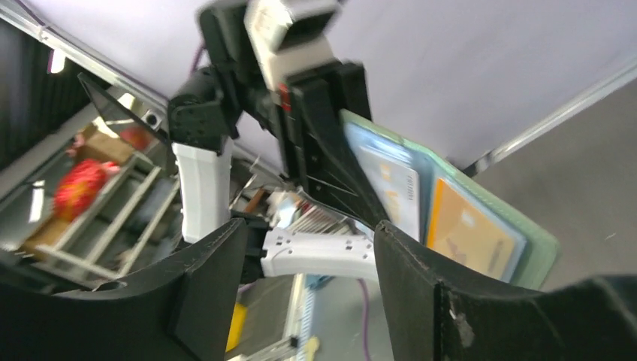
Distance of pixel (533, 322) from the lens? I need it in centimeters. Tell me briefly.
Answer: The depth of pixel (533, 322) is 5 cm.
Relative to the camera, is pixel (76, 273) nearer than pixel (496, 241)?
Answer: No.
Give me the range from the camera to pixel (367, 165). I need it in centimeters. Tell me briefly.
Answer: From the viewpoint of this photo, pixel (367, 165) is 23 cm away.
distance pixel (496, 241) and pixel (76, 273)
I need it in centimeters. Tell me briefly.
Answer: From pixel (496, 241) to pixel (76, 273) it is 404 cm.
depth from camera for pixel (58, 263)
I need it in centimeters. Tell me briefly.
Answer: The distance from the camera to pixel (58, 263) is 316 cm.
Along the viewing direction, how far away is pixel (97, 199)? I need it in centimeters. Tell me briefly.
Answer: In this image, the depth of pixel (97, 199) is roughly 351 cm.
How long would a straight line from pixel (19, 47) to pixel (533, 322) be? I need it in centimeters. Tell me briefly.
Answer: Straight-line distance, pixel (19, 47) to pixel (533, 322): 387 cm.
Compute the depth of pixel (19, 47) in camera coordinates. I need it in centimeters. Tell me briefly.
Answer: The z-distance from the camera to pixel (19, 47) is 273 cm.
